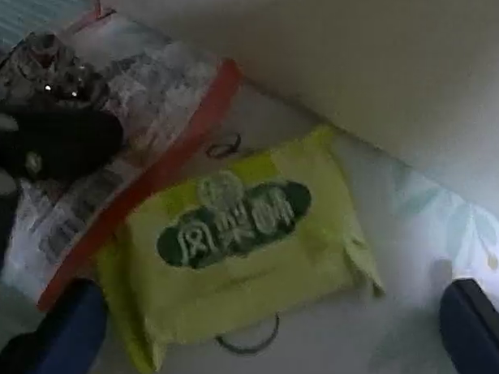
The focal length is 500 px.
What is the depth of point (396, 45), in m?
0.093
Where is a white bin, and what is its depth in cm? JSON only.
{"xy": [421, 17], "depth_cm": 8.2}
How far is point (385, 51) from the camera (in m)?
0.097
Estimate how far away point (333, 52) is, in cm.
10.8
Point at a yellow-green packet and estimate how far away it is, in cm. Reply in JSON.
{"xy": [231, 248], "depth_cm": 10.6}
